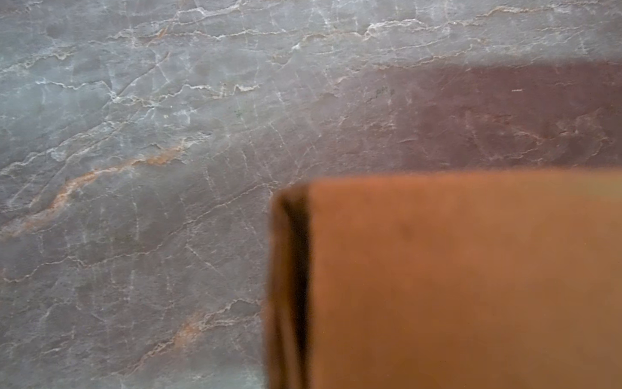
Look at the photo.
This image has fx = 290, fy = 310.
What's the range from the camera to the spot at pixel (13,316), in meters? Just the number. 0.171
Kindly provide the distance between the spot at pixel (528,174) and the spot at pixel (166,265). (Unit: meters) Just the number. 0.210
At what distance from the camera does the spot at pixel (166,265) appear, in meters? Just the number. 0.169
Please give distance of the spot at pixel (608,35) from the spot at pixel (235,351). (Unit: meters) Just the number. 0.293
